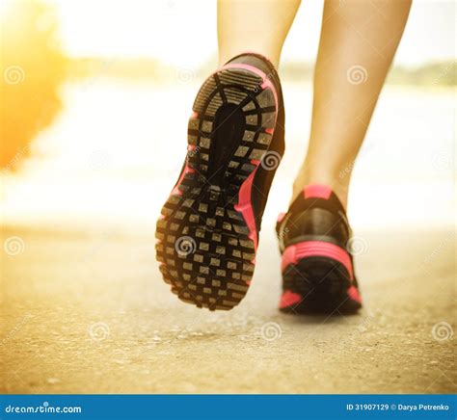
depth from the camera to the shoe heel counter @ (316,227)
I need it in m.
About 1.014m.
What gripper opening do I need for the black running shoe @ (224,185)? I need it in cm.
8.5cm wide.
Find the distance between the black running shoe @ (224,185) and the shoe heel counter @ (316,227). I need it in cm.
It's about 14.6cm.
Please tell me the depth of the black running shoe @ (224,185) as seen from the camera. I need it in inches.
Estimated at 36.0in.
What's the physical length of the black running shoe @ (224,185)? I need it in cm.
I'd put the black running shoe @ (224,185) at 24.5cm.
